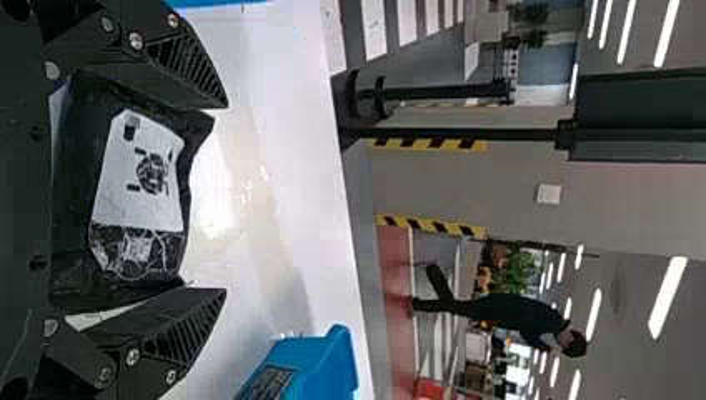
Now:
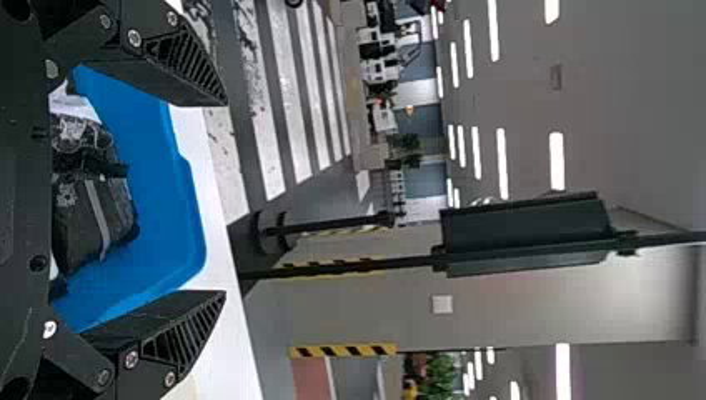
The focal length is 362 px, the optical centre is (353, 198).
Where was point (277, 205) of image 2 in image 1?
[375, 68]
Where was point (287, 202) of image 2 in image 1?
[386, 66]
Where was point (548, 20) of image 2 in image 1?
out of view
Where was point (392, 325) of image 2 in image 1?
[485, 208]
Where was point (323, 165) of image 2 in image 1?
[431, 30]
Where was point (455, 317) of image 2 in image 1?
[561, 209]
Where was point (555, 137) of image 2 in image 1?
out of view
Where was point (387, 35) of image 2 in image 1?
out of view
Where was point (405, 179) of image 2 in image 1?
[520, 61]
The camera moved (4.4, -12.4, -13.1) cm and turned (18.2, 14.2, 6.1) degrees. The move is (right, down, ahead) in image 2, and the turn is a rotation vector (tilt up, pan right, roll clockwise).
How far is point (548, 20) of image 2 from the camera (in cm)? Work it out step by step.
In image 1: out of view, so can't triangulate
Estimated depth ≈ 385.8 cm
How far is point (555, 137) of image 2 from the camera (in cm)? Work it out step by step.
In image 1: out of view, so can't triangulate
Estimated depth ≈ 407.5 cm
